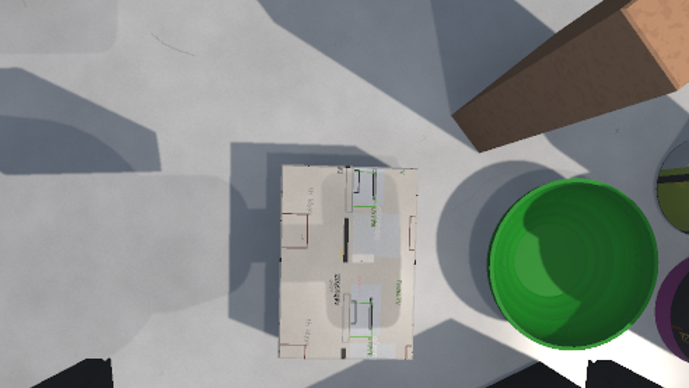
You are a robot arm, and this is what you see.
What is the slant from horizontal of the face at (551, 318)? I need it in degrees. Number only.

45

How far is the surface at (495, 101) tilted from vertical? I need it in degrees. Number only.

0

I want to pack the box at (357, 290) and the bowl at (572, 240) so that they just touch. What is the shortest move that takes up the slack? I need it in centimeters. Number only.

3.7

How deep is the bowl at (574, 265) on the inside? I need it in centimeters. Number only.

3.1

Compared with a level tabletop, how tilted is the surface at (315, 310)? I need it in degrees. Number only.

0

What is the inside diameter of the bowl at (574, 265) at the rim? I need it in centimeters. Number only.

7.9

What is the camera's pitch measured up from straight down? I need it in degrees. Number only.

4

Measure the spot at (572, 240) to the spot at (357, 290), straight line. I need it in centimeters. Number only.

12.5

